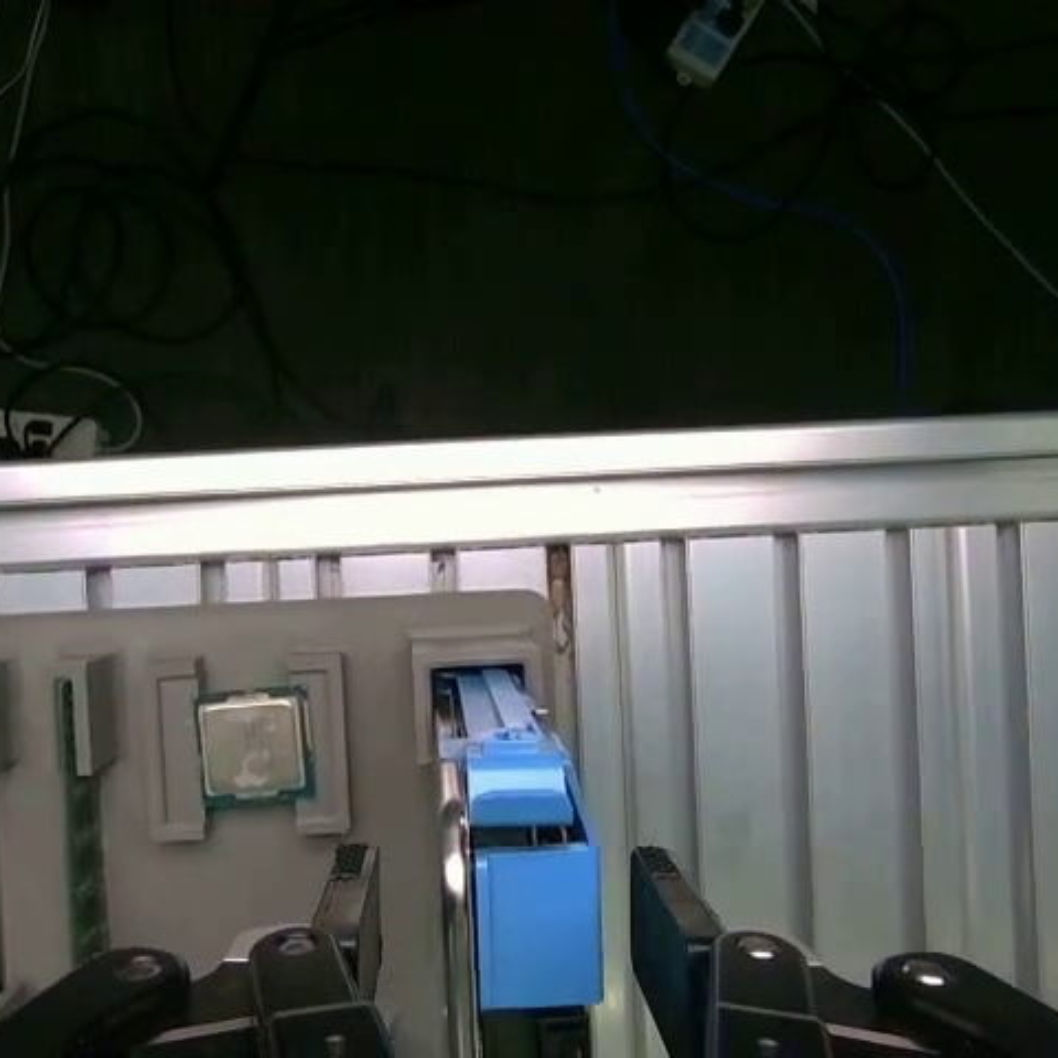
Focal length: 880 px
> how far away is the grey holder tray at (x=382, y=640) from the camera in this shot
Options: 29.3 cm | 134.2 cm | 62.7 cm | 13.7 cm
29.3 cm
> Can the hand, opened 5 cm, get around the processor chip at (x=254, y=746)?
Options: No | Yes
Yes
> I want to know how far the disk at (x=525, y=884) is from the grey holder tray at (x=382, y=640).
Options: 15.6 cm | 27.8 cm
15.6 cm
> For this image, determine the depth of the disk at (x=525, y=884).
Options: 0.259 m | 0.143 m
0.143 m
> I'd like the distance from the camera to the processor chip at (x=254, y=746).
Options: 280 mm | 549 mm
280 mm
